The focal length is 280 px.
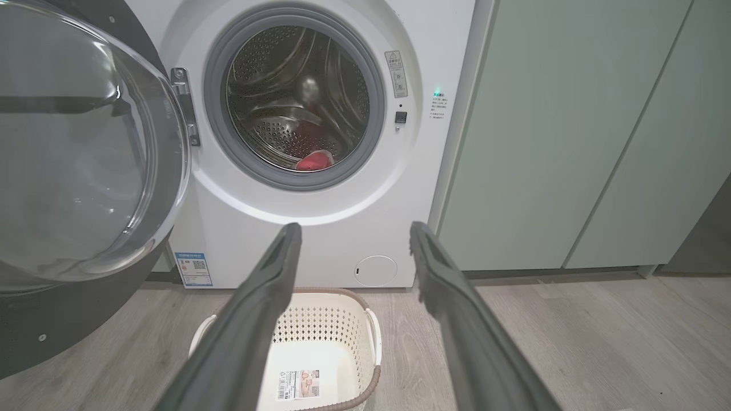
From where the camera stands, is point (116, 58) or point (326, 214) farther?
point (326, 214)

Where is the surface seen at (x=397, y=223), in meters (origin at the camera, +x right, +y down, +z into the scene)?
(0.081, 0.064, 0.679)

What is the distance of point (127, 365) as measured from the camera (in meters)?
0.579

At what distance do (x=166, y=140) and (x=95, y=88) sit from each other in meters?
0.112

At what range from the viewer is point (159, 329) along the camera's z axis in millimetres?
659

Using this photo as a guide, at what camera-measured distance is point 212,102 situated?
522 mm

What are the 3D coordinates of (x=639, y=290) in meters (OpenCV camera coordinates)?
(0.920, 0.312, 0.894)

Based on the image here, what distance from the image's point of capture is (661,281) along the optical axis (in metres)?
0.944

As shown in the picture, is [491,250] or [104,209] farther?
[491,250]

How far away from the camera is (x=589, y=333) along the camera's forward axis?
73.0 centimetres

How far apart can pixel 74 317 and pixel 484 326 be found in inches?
18.94

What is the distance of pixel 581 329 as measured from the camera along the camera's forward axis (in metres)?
0.742

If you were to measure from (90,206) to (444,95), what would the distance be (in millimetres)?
563

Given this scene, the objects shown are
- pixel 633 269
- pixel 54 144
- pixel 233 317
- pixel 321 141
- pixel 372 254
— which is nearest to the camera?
pixel 233 317

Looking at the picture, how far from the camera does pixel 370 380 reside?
0.444 meters

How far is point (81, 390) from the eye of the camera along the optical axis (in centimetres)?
52.6

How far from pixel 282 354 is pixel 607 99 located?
35.61 inches

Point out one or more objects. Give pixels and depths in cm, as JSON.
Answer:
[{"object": "cream basket", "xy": [325, 320], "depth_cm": 62.4}, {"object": "white washing machine", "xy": [320, 229], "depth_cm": 66.8}]
